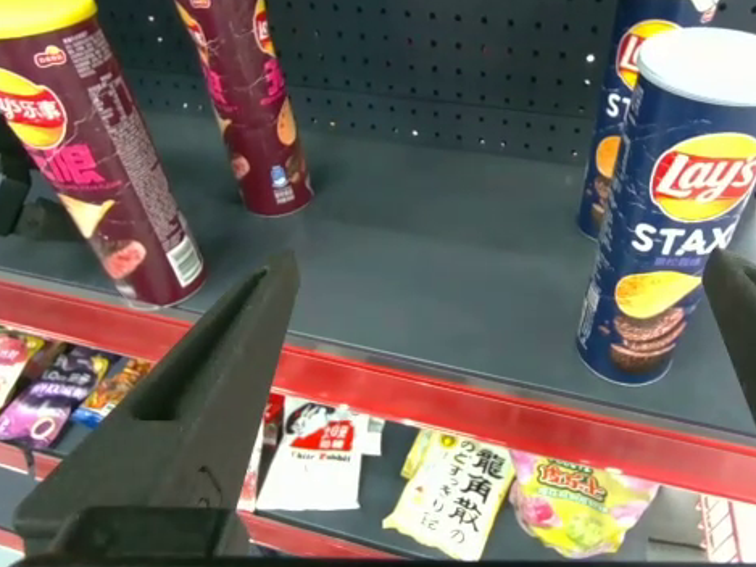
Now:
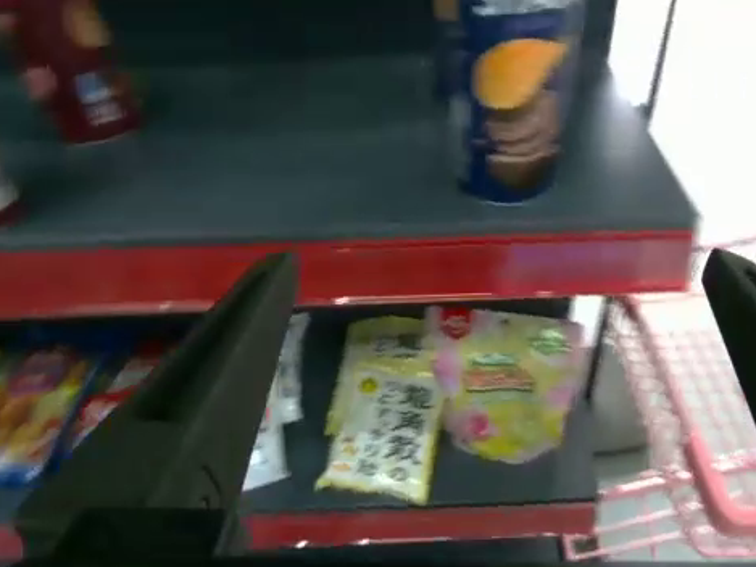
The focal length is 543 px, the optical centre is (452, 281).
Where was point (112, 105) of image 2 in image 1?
[291, 188]
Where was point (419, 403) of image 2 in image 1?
[491, 470]
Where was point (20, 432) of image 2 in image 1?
hidden
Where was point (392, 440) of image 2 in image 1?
[458, 501]
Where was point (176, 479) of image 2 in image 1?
on the gripper
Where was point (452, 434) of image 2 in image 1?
[514, 511]
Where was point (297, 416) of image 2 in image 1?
[377, 451]
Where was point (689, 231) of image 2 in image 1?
out of view
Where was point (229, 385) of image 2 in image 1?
on the gripper
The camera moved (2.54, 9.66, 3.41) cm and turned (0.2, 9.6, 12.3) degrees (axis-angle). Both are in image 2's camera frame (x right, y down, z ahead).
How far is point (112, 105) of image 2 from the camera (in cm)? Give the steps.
In image 1: (291, 188)
Lens distortion: small
Without the rotation = (291, 188) rotated by (-0.2, -9.6, -12.3) degrees = (169, 233)
Shift in y = 233 − 105 = 128 px
Pixels from centre = 233 − 281 = -48 px
Depth = (focal length × move down − pixels from centre × move ahead) / shift = (543 × 9.66 − (-48) × 3.41) / 128 = (5245.38 − (-163.68)) / 128 = 5409.06 / 128 = 42.3 cm
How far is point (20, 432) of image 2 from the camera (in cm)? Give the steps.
In image 1: hidden, so can't triangulate
Depth by eye ≈ 68.2 cm
